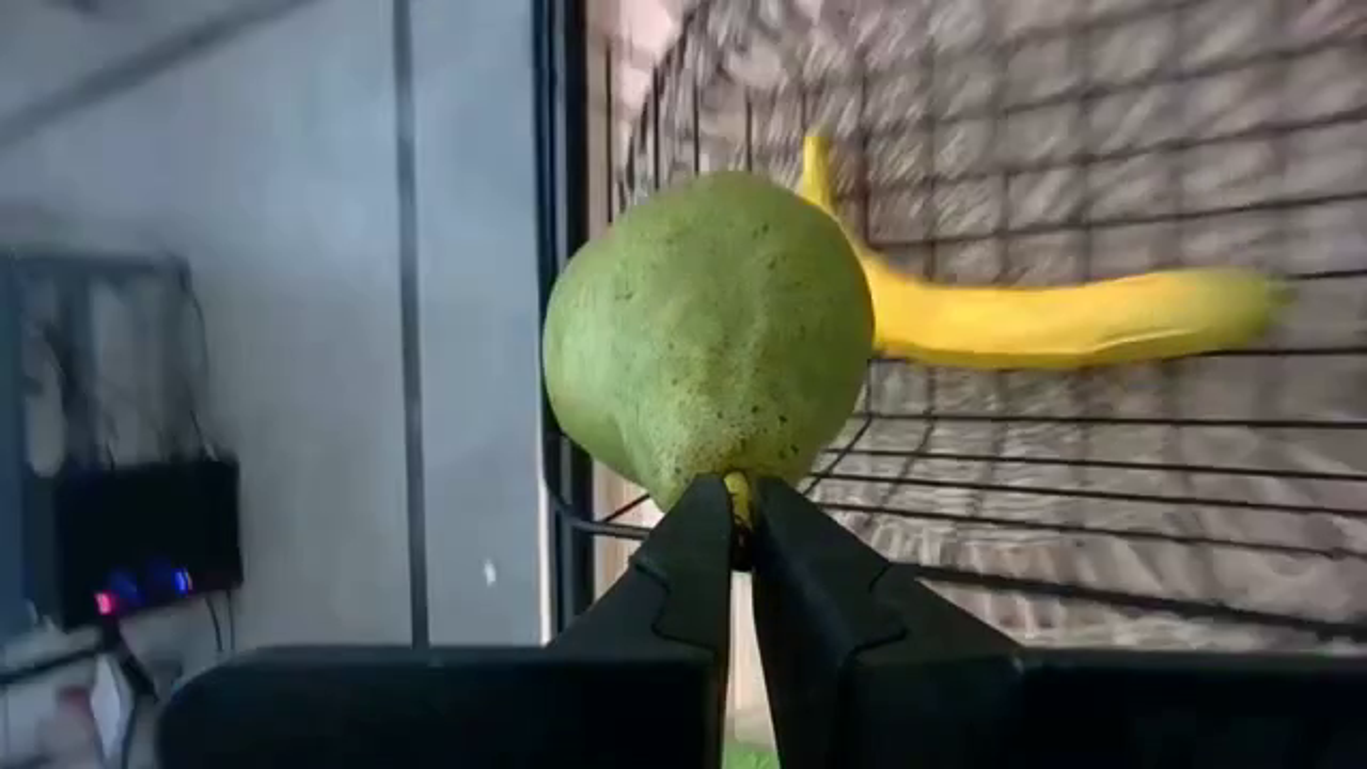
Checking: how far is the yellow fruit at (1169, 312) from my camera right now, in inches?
approx. 9.4 in
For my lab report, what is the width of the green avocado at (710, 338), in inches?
approx. 2.4 in
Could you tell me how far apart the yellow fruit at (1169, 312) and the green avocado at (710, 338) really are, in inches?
approx. 8.0 in
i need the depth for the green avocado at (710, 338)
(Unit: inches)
approx. 4.7 in
